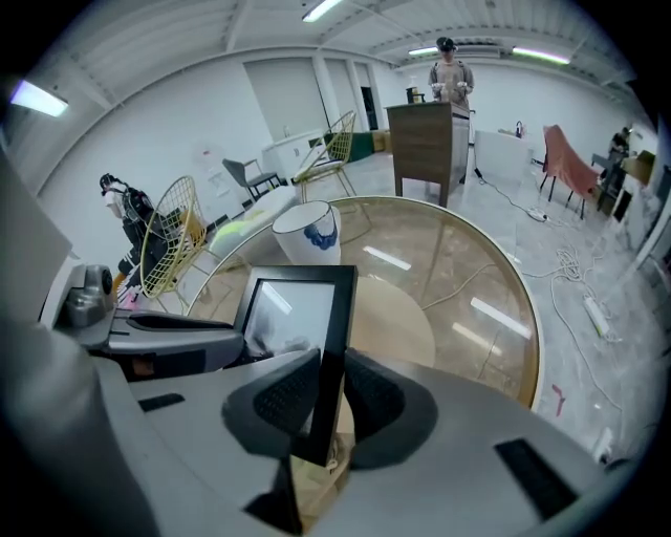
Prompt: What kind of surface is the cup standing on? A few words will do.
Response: A glass tabletop

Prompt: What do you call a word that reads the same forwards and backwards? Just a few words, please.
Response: A palindrome

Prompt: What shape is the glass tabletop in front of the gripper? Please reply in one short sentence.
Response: The glass tabletop is round.

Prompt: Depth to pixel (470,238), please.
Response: roughly 0.237 metres

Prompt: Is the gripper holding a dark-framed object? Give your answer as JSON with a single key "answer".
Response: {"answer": "yes"}

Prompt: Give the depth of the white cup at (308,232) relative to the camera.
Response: roughly 0.159 metres

